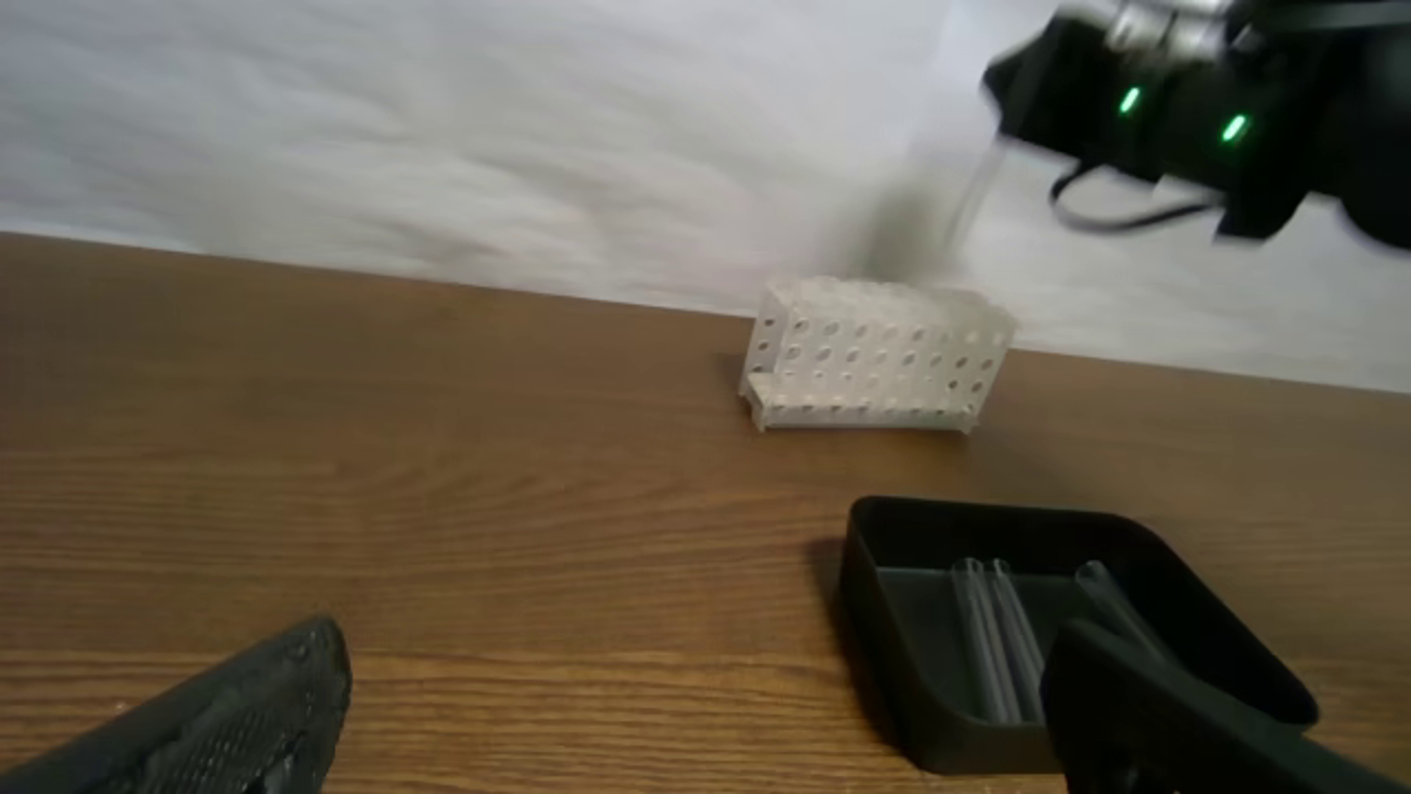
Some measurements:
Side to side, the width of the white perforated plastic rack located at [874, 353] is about 10.2 centimeters.
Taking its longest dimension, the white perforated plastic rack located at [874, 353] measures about 18.1 centimeters.
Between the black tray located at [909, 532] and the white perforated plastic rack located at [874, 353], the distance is 15.2 centimeters.
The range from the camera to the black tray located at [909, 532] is 38.0 centimeters.
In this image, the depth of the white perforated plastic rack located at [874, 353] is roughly 49.2 centimeters.
